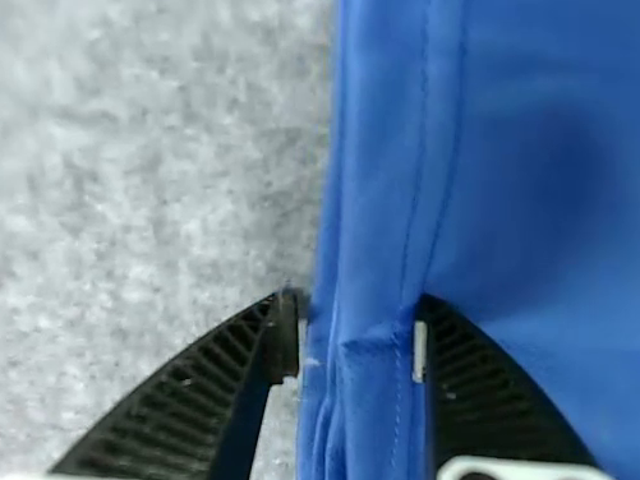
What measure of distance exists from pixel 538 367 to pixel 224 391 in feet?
0.255

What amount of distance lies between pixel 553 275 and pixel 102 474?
96 millimetres

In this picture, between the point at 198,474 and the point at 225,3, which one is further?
the point at 225,3

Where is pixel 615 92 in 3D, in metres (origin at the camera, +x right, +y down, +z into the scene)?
(0.055, -0.027, 0.108)

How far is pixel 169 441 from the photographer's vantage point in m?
0.088

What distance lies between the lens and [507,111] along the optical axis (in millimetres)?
110

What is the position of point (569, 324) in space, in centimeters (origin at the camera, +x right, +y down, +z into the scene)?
(5.6, 1.9, 13.3)

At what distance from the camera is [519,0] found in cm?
10.0

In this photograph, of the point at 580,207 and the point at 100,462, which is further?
the point at 580,207

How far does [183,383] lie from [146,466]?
0.059 feet

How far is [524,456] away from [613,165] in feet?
0.203

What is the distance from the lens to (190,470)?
0.083 metres

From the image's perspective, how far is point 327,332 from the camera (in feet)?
0.431

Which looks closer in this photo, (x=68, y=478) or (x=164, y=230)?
(x=68, y=478)

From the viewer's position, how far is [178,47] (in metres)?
0.107

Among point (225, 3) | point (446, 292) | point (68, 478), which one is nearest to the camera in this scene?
point (68, 478)

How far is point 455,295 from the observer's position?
5.04 inches

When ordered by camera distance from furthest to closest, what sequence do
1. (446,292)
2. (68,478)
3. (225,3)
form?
(446,292) → (225,3) → (68,478)

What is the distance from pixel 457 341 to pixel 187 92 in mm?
70

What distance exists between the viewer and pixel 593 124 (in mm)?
111

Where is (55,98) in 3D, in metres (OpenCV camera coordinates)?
(-0.051, -0.027, 0.111)

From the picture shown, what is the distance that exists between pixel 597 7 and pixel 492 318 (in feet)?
0.219

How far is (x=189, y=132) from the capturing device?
0.116 m
